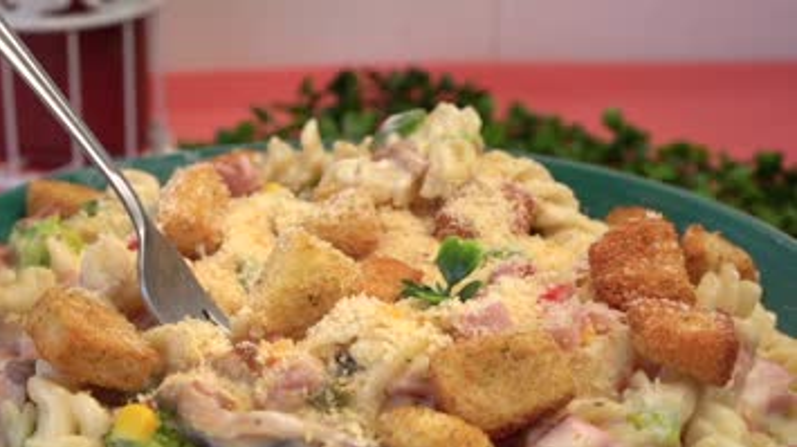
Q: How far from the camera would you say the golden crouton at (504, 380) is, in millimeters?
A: Looks like 438 millimeters.
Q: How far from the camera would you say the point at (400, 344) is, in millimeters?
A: Looks like 456 millimeters.
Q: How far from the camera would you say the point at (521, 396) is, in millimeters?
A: Looks like 436 millimeters.
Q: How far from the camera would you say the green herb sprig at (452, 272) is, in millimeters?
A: Looks like 507 millimeters.
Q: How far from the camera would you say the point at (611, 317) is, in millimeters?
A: Looks like 479 millimeters.
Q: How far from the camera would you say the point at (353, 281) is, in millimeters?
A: Looks like 489 millimeters.
